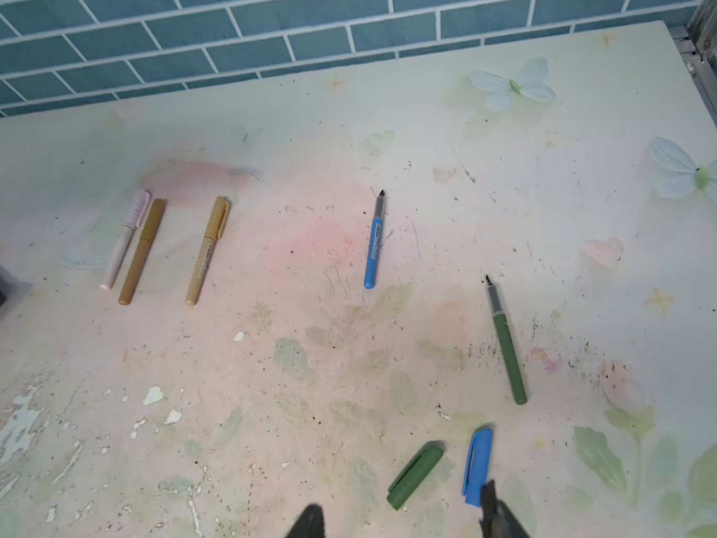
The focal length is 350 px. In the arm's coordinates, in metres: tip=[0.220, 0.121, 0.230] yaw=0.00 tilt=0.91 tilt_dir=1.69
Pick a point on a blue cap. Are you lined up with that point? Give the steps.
Blue cap: pixel (476, 472)
Spot straight below the gripper: (439, 501)
Error right in the image ≈ 0.032 m
Error up in the image ≈ 0.021 m
Image right, in the arm's axes = (cos(yaw), sin(yaw)) = (cos(0.00), sin(0.00)) = (1.000, 0.000)
Image up, in the arm's axes = (-sin(yaw), cos(yaw)) = (0.000, 1.000)
Move = error right · image right + error up · image up = 0.032 · (1.000, 0.000) + 0.021 · (0.000, 1.000) = (0.032, 0.021) m
Goal = tip + move = (0.220, 0.121) + (0.032, 0.021) = (0.252, 0.142) m
Length of the move = √(0.032² + 0.021²) = 0.038 m
Lined up (within 0.02 m)? 0.038 ≥ 0.02, so no
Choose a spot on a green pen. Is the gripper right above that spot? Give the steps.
Green pen: pixel (507, 349)
Spot straight below the gripper: (439, 501)
Error right in the image ≈ 0.070 m
Error up in the image ≈ 0.118 m
Image right, in the arm's axes = (cos(yaw), sin(yaw)) = (cos(0.00), sin(0.00)) = (1.000, 0.000)
Image up, in the arm's axes = (-sin(yaw), cos(yaw)) = (0.000, 1.000)
Move = error right · image right + error up · image up = 0.070 · (1.000, 0.000) + 0.118 · (0.000, 1.000) = (0.070, 0.118) m
Goal = tip + move = (0.220, 0.121) + (0.070, 0.118) = (0.290, 0.239) m
Length of the move = √(0.070² + 0.118²) = 0.137 m
Lined up (within 0.02 m)? 0.137 ≥ 0.02, so no
